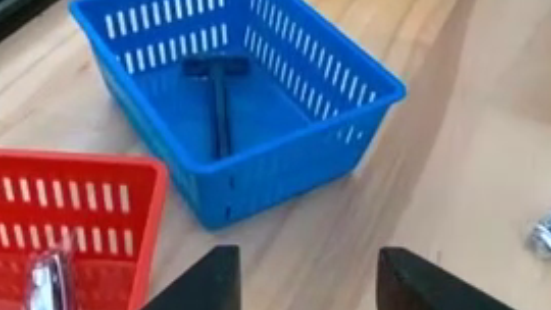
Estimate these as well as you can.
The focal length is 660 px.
Range to the razor at pixel (217,100) in mm?
=> 361 mm
What's the distance from my viewpoint to the spot at pixel (472,198) in mm?
=> 339 mm
farther from camera: the spot at pixel (505,27) or the spot at pixel (49,143)?
=> The spot at pixel (505,27)
how far between the razor at pixel (217,100) and the spot at pixel (472,198)
Use mm.
=> 143 mm
What distance separates the spot at pixel (160,284) from the camera in mm?
=> 292 mm
Which of these two is further from the camera: the spot at pixel (62,37), the spot at pixel (335,56)?
=> The spot at pixel (62,37)
